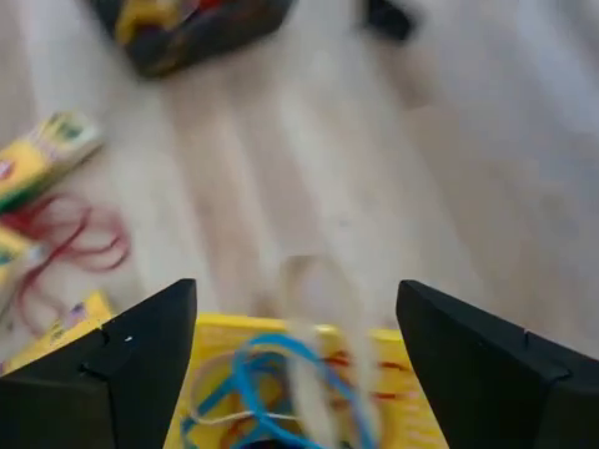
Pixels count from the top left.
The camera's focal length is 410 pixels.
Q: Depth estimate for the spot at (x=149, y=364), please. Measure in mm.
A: about 70 mm
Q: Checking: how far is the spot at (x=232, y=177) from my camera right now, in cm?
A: about 27.7 cm
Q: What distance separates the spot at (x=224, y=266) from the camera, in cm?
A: about 25.5 cm
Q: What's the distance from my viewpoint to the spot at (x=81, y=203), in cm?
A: about 25.1 cm
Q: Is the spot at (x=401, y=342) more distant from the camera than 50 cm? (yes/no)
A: no
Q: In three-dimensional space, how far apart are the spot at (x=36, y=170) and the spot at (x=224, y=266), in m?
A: about 0.130 m
